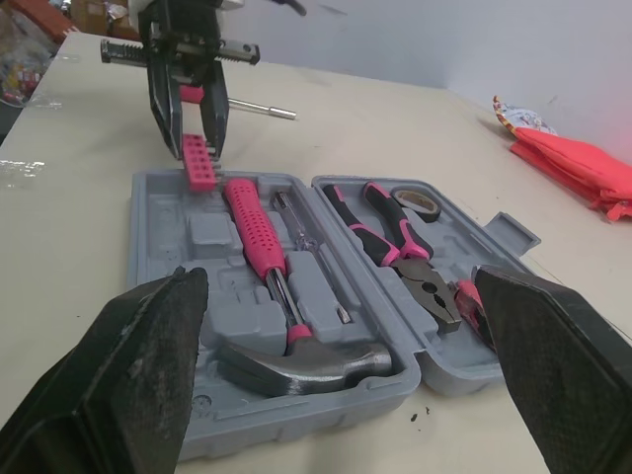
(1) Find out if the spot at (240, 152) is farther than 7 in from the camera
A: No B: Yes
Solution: B
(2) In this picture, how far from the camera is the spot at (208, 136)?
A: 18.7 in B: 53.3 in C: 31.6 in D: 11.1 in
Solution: D
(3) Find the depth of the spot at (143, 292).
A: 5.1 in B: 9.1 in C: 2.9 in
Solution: C
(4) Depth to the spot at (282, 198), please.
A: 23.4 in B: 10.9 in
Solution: B
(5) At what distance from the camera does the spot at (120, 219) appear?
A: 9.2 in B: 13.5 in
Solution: A
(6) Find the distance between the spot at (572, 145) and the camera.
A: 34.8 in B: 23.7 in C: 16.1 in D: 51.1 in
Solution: B
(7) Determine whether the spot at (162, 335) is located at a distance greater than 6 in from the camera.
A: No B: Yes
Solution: A
